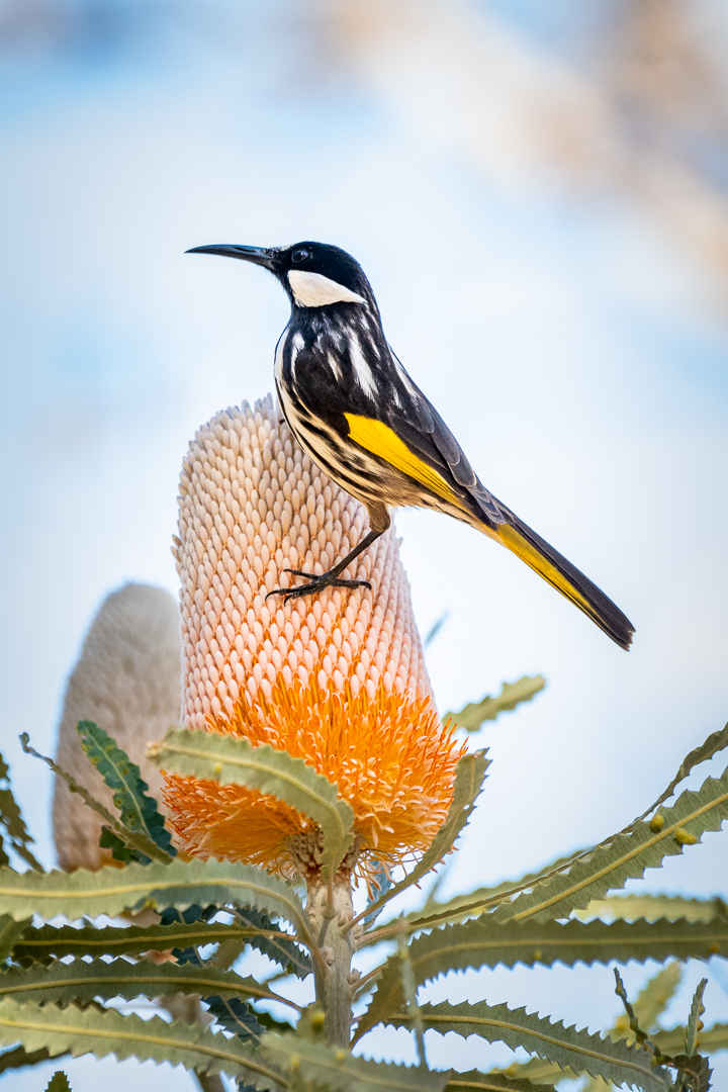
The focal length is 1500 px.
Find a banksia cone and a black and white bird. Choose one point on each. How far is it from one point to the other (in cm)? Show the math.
Banksia cone: at (298, 652), depth ≈ 40.3 cm
Black and white bird: at (384, 423), depth ≈ 45.7 cm
Offset in the image plane ≈ 7.0 cm
Depth offset = 45.7 - 40.3 = 5.4 cm
Distance = √(offset in the image plane² + depth offset²) = √(7.0² + 5.4²) = 8.8 cm
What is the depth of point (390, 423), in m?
0.46
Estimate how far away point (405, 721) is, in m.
0.39
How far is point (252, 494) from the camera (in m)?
0.42
